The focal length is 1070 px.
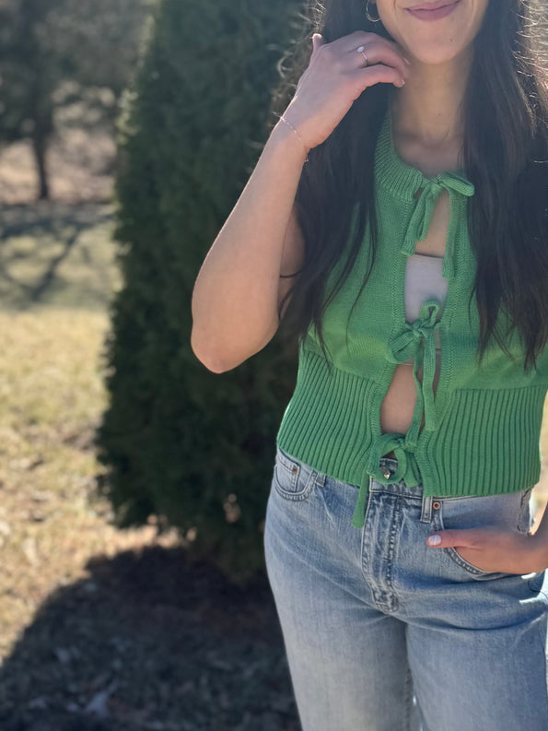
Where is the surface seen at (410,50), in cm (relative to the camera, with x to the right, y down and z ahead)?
(23, -53, 180)

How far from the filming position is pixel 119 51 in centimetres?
1828

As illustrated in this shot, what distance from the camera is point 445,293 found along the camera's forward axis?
69.7 inches

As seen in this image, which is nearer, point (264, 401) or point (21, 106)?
point (264, 401)

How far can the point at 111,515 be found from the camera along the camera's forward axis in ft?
15.6

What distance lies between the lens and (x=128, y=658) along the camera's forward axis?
362 cm

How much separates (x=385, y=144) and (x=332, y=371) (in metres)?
0.41

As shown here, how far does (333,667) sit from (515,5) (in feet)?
3.89

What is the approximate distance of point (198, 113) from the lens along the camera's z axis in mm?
3525

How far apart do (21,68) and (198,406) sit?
15.5 metres

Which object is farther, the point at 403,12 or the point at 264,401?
the point at 264,401

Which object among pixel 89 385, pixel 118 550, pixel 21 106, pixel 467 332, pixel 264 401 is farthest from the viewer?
pixel 21 106

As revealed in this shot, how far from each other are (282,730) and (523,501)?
5.62 ft

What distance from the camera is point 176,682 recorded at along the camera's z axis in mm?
3492

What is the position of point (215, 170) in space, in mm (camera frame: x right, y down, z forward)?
(-181, -616, 3442)

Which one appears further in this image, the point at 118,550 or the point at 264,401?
the point at 118,550

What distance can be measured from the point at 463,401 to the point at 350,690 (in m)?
0.56

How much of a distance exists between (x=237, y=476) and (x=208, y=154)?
1.08 m

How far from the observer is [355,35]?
180cm

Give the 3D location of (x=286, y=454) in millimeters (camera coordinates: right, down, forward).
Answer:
(24, 161, 1922)

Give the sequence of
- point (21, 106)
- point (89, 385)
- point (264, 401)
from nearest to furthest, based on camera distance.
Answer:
point (264, 401) → point (89, 385) → point (21, 106)

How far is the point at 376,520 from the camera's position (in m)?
1.76

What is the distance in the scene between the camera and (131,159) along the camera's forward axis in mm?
3811
